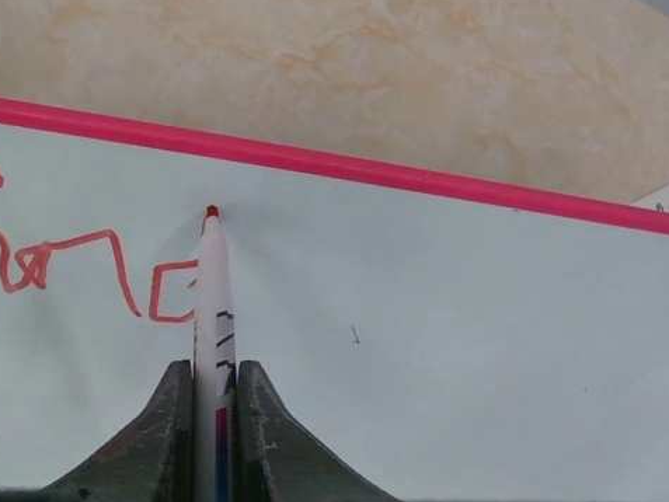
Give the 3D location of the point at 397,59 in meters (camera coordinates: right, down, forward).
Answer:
(0.042, -0.133, 0.445)

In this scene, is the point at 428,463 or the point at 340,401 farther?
the point at 428,463

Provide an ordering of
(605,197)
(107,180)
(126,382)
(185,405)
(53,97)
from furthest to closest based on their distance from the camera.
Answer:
(605,197), (53,97), (126,382), (107,180), (185,405)

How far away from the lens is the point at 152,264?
0.190 m

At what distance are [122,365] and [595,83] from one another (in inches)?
16.24

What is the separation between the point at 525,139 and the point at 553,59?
0.212 feet

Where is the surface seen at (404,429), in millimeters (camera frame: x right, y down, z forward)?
(30, 77, 266)

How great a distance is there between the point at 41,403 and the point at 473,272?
0.178 m

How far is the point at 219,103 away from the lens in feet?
1.333

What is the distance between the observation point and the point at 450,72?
455mm

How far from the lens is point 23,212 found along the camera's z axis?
0.562ft

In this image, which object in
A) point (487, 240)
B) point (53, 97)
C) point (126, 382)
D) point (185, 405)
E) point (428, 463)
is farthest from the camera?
point (53, 97)

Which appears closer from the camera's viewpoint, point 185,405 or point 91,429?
point 185,405

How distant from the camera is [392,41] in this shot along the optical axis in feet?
1.459

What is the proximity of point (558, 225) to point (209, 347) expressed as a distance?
0.119 meters

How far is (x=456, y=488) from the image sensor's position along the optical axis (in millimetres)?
304

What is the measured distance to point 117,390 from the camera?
233mm

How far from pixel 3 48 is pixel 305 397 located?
0.305 metres

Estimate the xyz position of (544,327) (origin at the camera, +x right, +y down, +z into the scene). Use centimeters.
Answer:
(7.4, 2.8, 22.8)

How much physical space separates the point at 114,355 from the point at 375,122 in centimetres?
27.5

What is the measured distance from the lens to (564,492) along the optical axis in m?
0.314

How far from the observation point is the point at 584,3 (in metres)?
0.491

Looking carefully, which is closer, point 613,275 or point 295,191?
point 295,191
